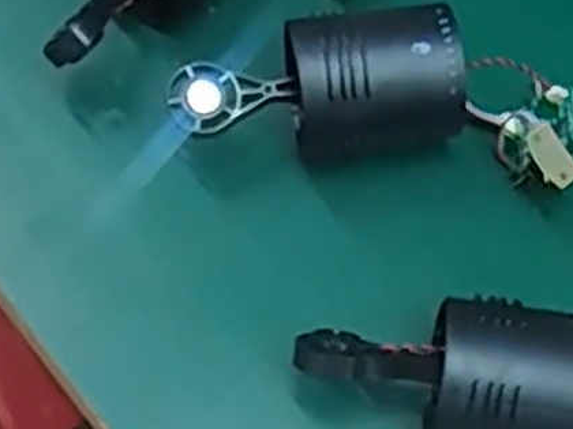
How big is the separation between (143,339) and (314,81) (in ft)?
0.396

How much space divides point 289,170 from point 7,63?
0.436 feet

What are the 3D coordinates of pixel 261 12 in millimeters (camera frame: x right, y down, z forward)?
(-11, -95, 495)

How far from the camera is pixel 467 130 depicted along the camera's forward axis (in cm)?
44.3

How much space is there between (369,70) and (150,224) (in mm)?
110

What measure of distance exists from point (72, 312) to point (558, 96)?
0.217 metres

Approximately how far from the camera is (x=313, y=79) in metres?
0.403

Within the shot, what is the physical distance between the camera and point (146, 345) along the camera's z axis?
40.6 cm

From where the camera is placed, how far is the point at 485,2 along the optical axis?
49.7 centimetres

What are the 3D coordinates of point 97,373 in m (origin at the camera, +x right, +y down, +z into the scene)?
(-0.072, 0.061, 0.398)

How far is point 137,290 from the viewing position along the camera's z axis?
41.8 centimetres

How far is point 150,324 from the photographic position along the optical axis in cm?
41.1

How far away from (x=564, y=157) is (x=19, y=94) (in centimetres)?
23.1

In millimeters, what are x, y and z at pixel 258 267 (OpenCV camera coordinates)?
(-11, 22, 423)

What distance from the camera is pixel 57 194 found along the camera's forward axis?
0.441m

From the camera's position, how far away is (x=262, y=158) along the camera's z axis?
0.438m

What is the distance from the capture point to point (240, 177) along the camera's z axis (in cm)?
43.7

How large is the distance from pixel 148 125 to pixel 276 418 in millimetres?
143
